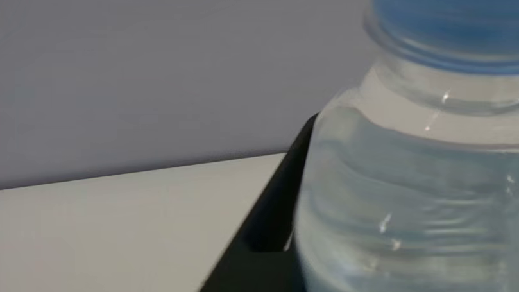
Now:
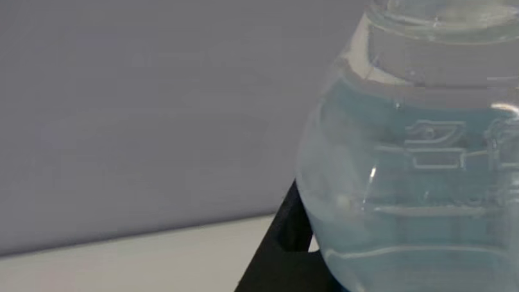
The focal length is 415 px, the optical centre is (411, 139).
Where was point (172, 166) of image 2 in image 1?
[82, 96]
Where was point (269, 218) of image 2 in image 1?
[206, 163]
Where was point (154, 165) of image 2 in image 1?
[58, 93]
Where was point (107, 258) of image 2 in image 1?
[6, 205]
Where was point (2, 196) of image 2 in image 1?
out of view
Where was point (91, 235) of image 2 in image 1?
out of view
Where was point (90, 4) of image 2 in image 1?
out of view
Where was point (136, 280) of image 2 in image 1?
[39, 229]
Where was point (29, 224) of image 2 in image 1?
out of view
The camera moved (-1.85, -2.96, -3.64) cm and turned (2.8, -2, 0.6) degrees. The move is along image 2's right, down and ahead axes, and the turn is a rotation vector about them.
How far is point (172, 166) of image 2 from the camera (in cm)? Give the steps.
Same point in image 1: (82, 96)
Lens distortion: small
Without the rotation = (82, 96) rotated by (-2.8, 2, -0.6) degrees = (106, 121)
Shift in x = 106 - 172 = -66 px
Pixels from centre = 106 - 411 = -305 px
Depth = (focal length × move right - pixels from centre × move ahead) / shift = (415 × (-1.85) - (-305) × (-3.64)) / (-66) = (-767.75 - 1110.2) / (-66) = -1877.95 / (-66) = 28.5 cm
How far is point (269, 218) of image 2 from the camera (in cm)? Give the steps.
Same point in image 1: (206, 163)
Lens distortion: small
Without the rotation = (206, 163) rotated by (-2.8, 2, -0.6) degrees = (223, 185)
Shift in x = 223 - 269 = -46 px
Pixels from centre = 223 - 411 = -188 px
Depth = (focal length × move right - pixels from centre × move ahead) / shift = (415 × (-1.85) - (-188) × (-3.64)) / (-46) = (-767.75 - 684.32) / (-46) = -1452.07 / (-46) = 31.6 cm
